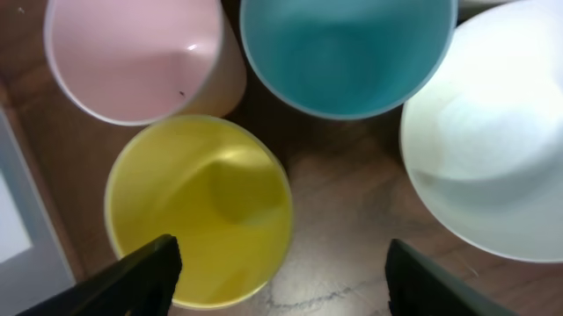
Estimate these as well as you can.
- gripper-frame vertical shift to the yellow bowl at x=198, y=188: down 2.1 cm
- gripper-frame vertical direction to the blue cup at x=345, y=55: up
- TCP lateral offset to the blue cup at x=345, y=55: right 4.1 cm
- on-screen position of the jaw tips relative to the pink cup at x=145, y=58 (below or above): below
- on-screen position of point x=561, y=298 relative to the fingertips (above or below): below
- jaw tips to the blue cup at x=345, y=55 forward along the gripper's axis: 12.0 cm
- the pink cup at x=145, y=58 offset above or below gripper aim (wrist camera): up 5.4 cm
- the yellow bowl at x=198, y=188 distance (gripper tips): 9.8 cm
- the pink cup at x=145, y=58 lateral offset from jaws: left 8.2 cm
